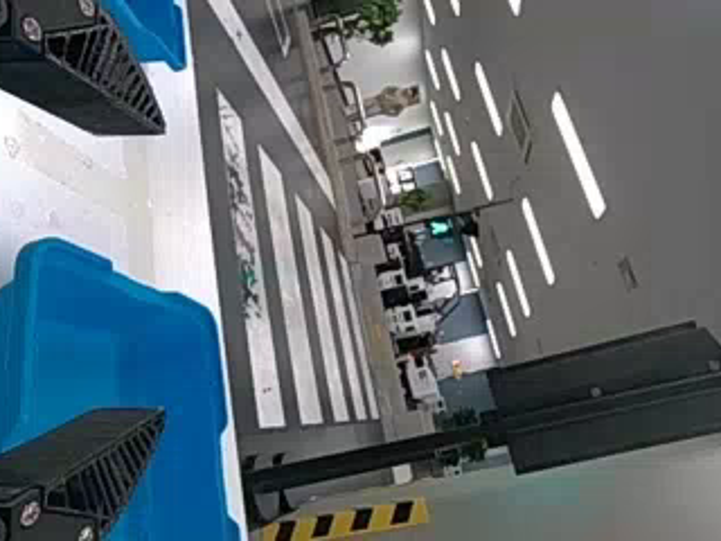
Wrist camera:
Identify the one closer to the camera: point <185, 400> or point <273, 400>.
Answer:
Pretty sure it's point <185, 400>.
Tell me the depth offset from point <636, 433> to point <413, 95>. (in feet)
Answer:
17.9 feet farther.
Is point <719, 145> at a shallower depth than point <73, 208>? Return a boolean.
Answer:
False
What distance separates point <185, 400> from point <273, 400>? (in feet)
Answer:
Roughly 8.4 feet in a straight line.
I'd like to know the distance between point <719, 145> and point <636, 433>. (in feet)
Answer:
My estimate is 6.4 feet.
